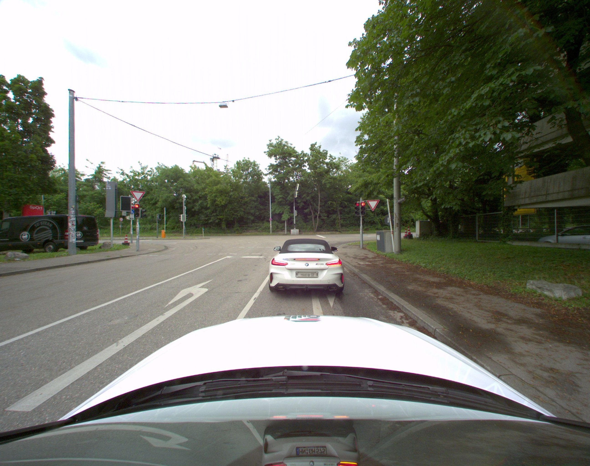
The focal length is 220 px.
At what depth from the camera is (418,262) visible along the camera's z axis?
8.62 m

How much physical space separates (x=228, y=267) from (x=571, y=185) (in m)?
15.2

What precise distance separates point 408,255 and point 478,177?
48.4ft

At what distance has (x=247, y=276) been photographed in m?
7.43

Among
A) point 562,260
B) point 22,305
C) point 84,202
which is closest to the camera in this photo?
point 22,305

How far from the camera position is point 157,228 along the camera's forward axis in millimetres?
41707

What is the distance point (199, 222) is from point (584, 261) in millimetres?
44133

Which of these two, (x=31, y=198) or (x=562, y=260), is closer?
(x=562, y=260)

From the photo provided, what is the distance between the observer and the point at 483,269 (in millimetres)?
6433

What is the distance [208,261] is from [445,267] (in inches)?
393

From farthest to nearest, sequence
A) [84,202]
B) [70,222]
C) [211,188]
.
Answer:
1. [84,202]
2. [211,188]
3. [70,222]

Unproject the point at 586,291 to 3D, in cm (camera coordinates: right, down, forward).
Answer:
(548, 113, 421)

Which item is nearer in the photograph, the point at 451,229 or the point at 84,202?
the point at 451,229

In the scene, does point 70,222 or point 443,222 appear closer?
point 70,222

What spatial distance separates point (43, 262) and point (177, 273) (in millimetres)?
7427

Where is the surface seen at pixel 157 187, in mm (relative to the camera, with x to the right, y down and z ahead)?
(-26028, -8076, 40559)

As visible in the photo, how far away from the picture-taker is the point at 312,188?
134ft

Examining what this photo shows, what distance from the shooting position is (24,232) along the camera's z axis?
1314 cm

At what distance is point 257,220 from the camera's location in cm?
4424

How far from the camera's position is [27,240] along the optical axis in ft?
43.3

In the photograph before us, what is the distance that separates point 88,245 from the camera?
14172 millimetres

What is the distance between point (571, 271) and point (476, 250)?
179 inches

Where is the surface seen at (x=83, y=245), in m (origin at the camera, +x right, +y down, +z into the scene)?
(-13.68, 0.87, 14.01)
